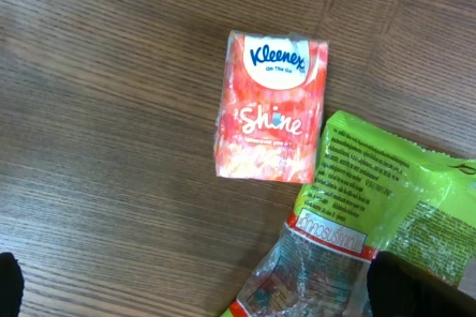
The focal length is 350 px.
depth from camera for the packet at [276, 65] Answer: Approximately 17.0 cm
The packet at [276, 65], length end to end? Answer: Approximately 7.2 cm
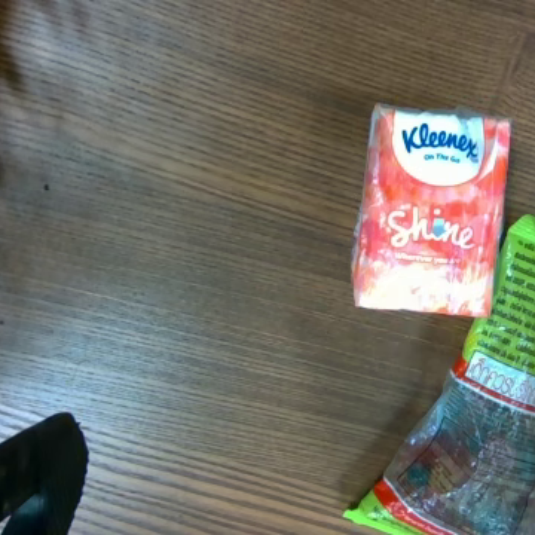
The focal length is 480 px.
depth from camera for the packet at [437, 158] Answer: Approximately 17.0 cm
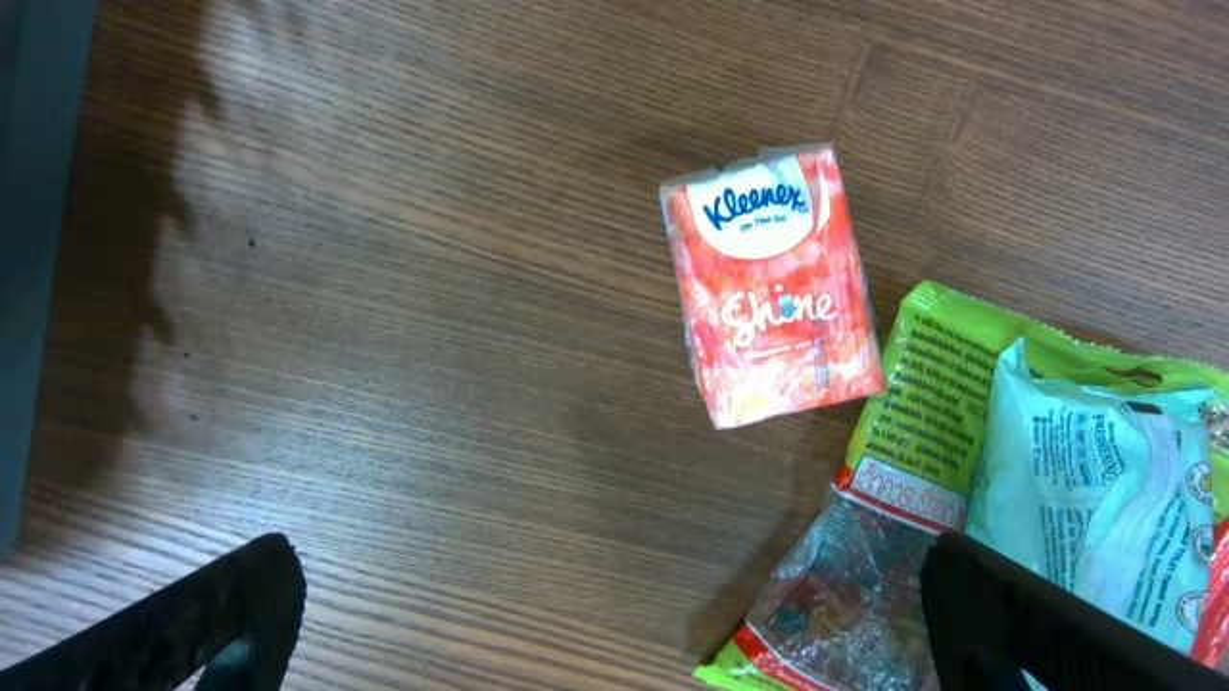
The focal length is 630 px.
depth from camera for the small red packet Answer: Approximately 17.9 cm
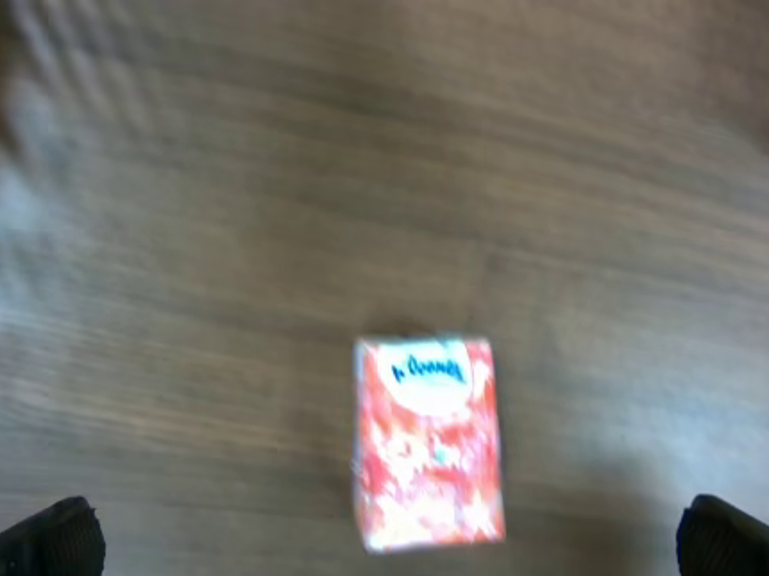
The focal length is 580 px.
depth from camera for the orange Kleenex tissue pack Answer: Approximately 20.8 cm
